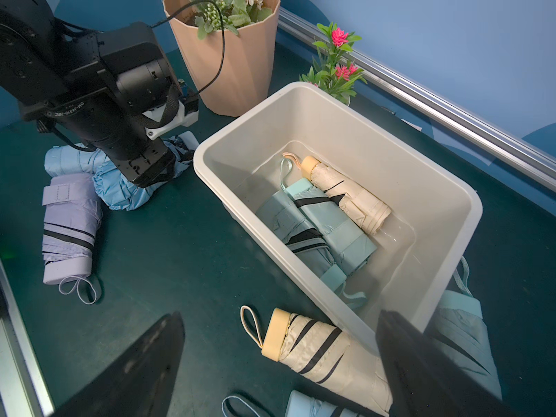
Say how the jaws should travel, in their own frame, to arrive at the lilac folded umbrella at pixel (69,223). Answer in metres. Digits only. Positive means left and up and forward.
0.320, -0.103, 0.240

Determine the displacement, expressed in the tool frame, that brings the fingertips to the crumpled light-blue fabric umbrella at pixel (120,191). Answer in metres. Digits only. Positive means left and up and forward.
0.250, -0.067, 0.274

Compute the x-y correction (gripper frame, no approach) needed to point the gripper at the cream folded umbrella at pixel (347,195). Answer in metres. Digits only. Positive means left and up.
-0.113, -0.074

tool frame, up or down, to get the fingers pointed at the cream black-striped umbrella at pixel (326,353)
down

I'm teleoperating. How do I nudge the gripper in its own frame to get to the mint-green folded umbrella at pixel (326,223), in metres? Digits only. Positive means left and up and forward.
-0.075, -0.105, 0.248

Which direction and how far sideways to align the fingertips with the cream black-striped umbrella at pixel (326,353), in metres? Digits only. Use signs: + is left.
-0.061

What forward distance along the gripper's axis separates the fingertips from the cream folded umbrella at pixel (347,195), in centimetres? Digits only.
27.9

